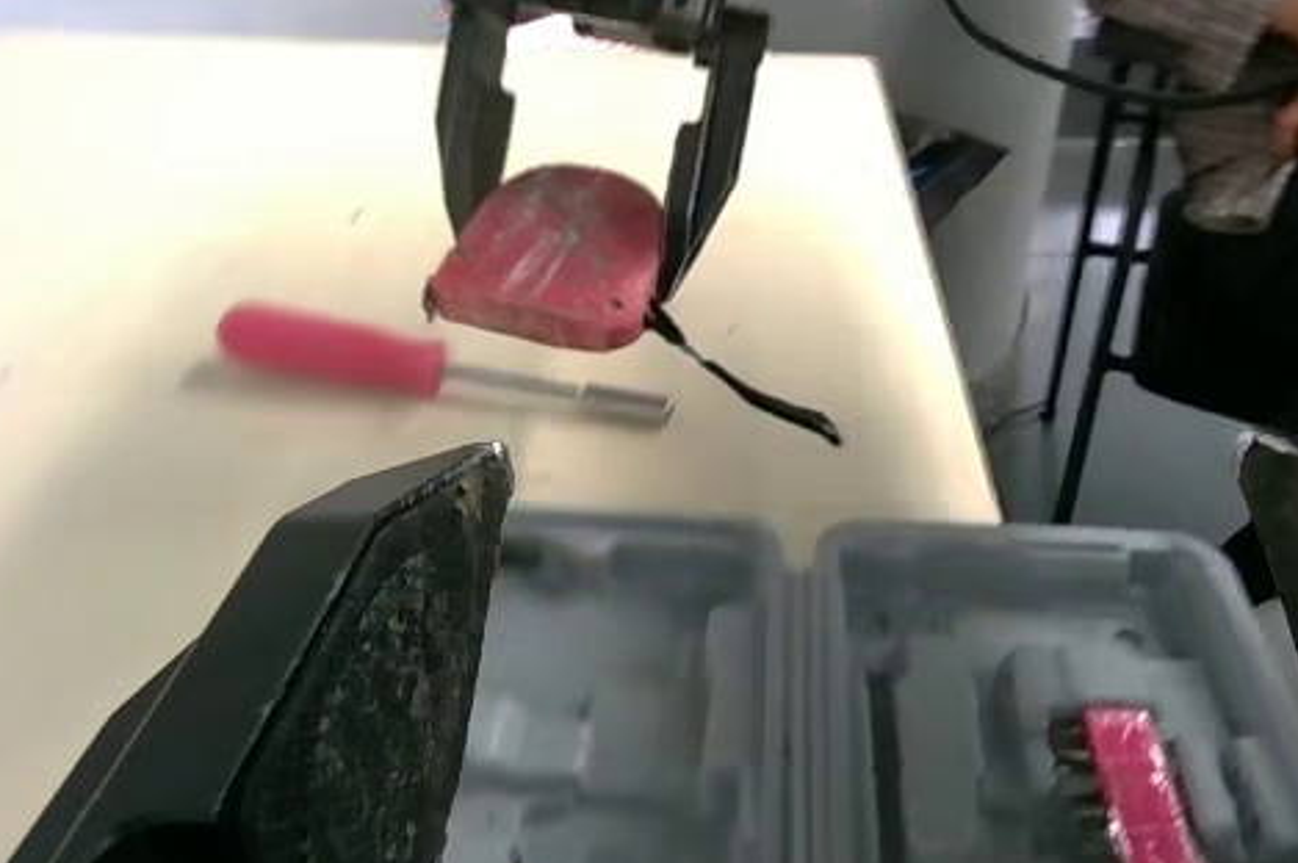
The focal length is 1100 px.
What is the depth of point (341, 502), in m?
0.080
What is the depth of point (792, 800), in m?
0.237
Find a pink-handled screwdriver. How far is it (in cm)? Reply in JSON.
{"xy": [294, 341], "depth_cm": 39.7}
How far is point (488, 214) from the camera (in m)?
0.307
